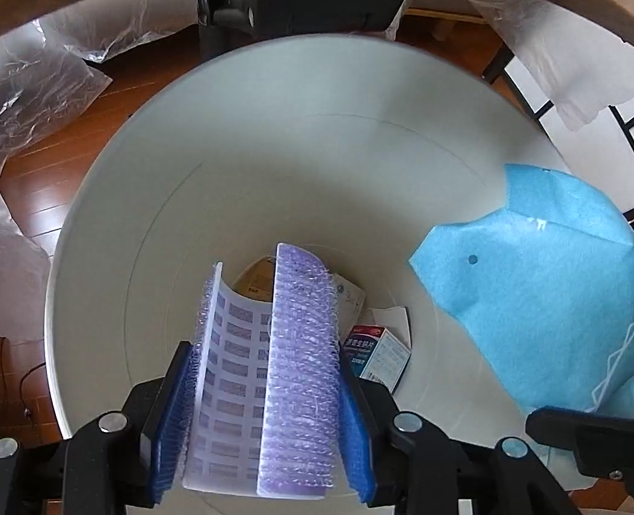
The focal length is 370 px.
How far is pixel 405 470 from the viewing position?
2.62 inches

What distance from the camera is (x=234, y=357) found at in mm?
96

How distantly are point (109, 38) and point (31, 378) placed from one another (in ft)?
2.636

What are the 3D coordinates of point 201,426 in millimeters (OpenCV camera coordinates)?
(-27, 41, 79)

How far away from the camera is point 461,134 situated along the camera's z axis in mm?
175

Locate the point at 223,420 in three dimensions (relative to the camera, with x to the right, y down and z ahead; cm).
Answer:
(-2.2, 4.0, 8.2)

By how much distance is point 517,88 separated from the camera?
112.5cm

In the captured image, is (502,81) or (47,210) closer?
(47,210)

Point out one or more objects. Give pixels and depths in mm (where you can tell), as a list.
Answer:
- white trash bin (141, 211)
- polished wood floor (45, 175): 770 mm
- folded purple bubble-wrap sheet (301, 373)
- small carton (382, 358)

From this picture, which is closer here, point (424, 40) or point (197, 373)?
point (197, 373)

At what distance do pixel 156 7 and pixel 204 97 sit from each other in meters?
0.582

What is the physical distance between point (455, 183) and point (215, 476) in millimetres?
180

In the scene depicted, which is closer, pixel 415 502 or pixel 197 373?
pixel 415 502

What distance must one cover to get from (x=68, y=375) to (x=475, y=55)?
152.0 cm

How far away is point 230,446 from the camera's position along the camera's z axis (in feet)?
0.257

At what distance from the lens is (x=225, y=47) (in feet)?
1.392

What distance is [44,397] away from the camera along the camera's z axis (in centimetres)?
67.4

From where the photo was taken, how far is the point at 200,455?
0.246 feet
